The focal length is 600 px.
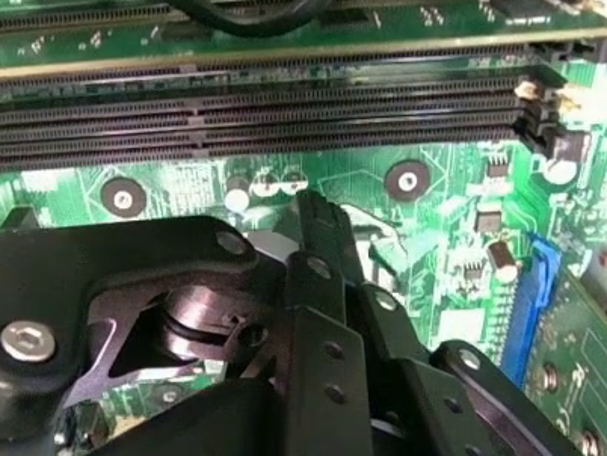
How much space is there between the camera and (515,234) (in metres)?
0.17

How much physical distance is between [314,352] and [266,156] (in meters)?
0.08

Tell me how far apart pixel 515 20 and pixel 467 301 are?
3.69 inches

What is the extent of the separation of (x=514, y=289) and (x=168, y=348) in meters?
0.11

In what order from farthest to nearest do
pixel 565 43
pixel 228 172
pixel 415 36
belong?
1. pixel 228 172
2. pixel 565 43
3. pixel 415 36

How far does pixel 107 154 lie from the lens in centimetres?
14.6

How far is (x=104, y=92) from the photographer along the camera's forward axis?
0.472 ft

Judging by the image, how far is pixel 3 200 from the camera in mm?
157

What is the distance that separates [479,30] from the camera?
0.355 feet

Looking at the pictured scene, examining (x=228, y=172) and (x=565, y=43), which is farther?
(x=228, y=172)

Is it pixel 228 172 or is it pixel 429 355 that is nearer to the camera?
pixel 429 355

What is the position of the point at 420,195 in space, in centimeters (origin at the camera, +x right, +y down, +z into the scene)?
(3.1, -0.8, 16.3)

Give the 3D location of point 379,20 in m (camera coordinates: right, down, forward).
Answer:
(0.014, -0.039, 0.115)

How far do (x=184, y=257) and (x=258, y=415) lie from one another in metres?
0.03

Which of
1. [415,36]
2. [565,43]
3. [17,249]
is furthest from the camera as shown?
[565,43]

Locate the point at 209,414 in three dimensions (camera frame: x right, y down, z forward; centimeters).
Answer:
(-1.2, 2.5, 7.7)

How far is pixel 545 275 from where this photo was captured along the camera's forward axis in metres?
0.16

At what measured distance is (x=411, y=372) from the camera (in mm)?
98

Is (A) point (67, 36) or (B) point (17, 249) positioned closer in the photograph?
(B) point (17, 249)

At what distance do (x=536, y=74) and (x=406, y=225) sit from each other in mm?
50

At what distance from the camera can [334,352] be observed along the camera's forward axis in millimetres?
93

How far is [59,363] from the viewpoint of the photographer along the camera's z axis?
6.7cm

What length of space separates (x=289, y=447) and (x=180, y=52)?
70 mm
